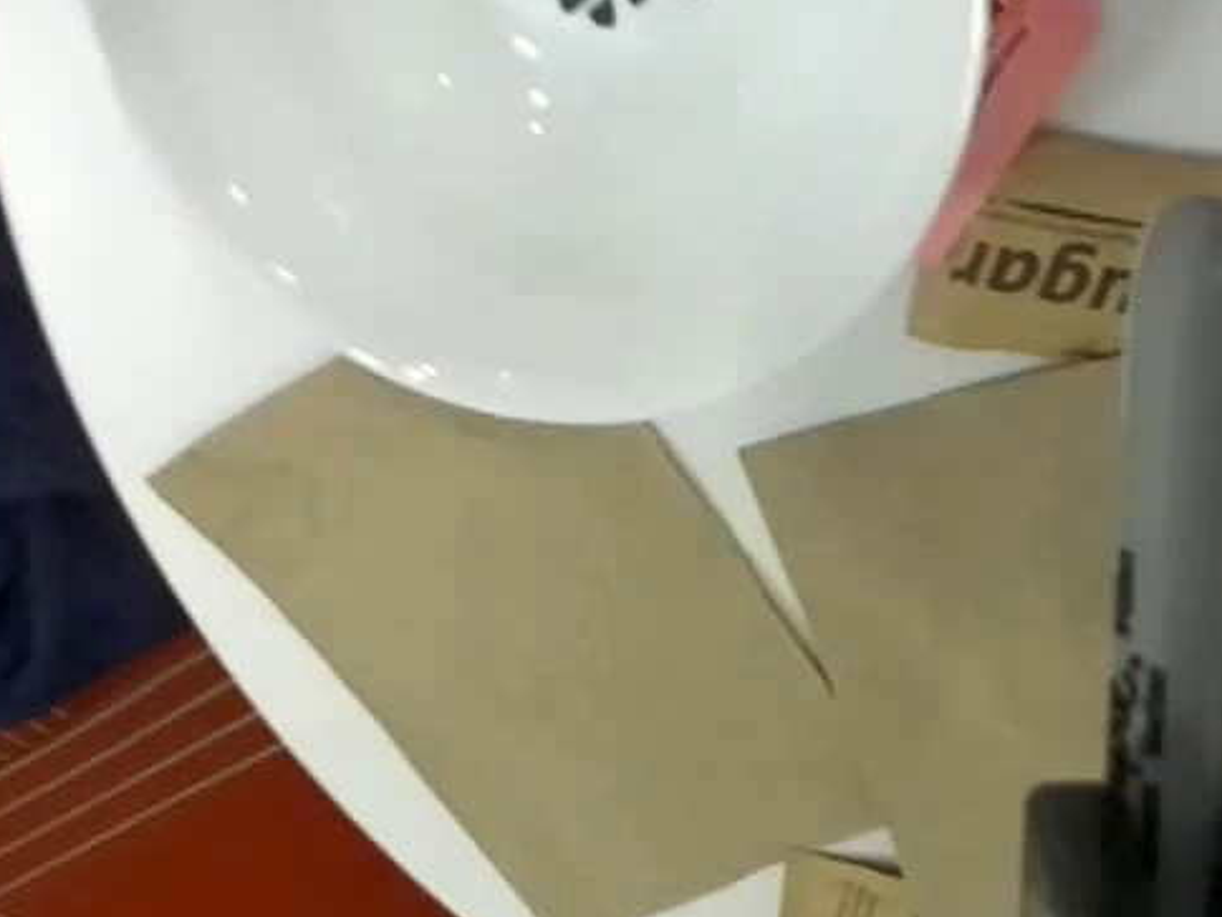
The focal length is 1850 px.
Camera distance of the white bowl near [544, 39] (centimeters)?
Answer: 35.8
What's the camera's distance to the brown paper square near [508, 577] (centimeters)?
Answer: 43.3
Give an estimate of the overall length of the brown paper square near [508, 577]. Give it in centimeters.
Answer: 16.3
